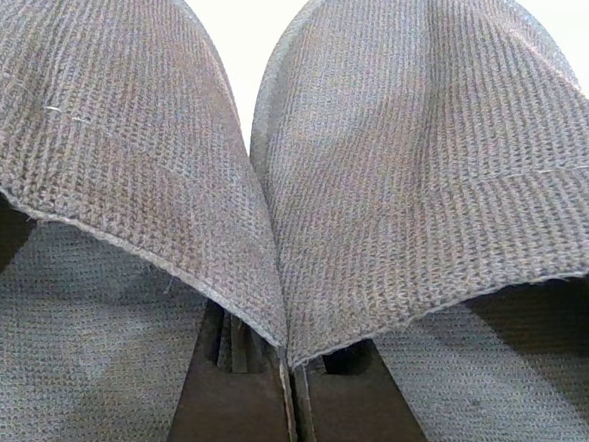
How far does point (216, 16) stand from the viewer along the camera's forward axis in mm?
511

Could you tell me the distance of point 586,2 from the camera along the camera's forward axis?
0.584 metres

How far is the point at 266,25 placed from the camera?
0.522m

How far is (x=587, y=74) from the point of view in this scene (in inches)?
23.24

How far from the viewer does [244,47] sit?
0.519 meters

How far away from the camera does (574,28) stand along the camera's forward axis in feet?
1.916
